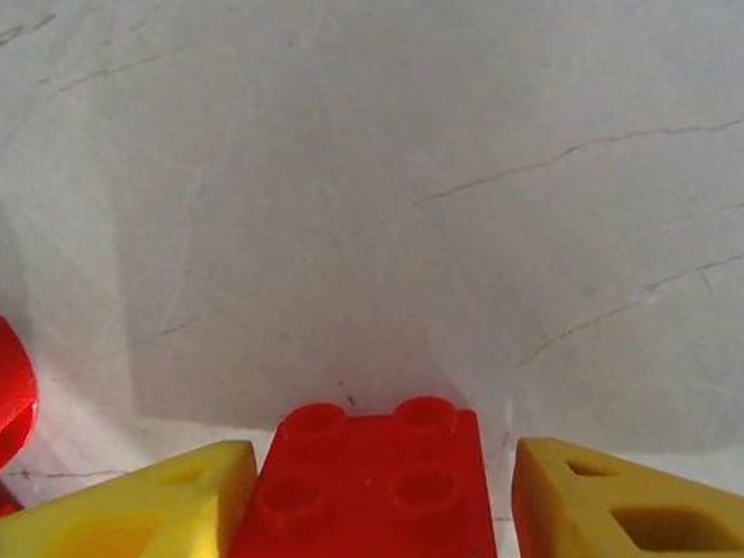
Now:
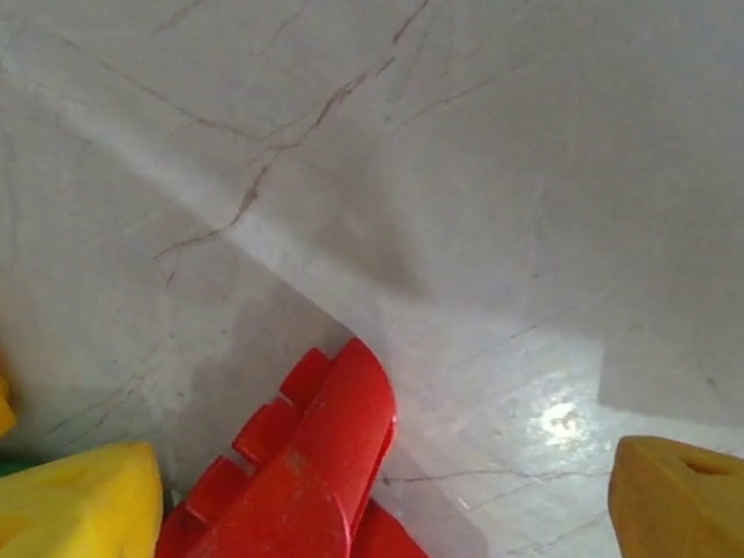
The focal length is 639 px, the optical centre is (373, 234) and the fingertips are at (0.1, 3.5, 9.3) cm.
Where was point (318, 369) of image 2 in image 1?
out of view
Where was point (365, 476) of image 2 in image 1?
out of view
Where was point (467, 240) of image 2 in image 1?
[121, 225]
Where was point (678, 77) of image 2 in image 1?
[336, 89]
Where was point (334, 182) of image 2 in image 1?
out of view
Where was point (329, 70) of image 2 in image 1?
out of view
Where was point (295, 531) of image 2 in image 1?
out of view
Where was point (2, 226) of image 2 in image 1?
out of view
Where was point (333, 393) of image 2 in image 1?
out of view
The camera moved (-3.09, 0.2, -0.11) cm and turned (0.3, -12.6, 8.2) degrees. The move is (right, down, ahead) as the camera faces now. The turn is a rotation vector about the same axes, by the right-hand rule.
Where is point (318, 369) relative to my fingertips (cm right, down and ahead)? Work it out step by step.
Same point in image 1: out of view, so can't triangulate
Depth by eye ≈ 10.7 cm
Right of the camera = (x − centre x) × depth ÷ focal length = (318 − 373) × 10.7 ÷ 639 = -0.9 cm
Down from the camera = (y − centre y) × depth ÷ focal length = (369 − 234) × 10.7 ÷ 639 = 2.3 cm
From the fingertips = (right, down, depth) − fingertips = (-0.9, 2.3, 10.7) − (0.1, 3.5, 9.3) = (-1.0, -1.2, 1.4) cm
Between the fingers? no
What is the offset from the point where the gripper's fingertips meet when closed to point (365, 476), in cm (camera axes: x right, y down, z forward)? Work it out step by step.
Same point in image 1: out of view, so can't triangulate
Depth by eye ≈ 9.3 cm
Right of the camera = (x − centre x) × depth ÷ focal length = (365 − 373) × 9.3 ÷ 639 = -0.1 cm
Down from the camera = (y − centre y) × depth ÷ focal length = (476 − 234) × 9.3 ÷ 639 = 3.5 cm
From the fingertips = (right, down, depth) − fingertips = (-0.1, 3.5, 9.3) − (0.1, 3.5, 9.3) = (-0.2, 0.0, 0.0) cm
Between the fingers? yes
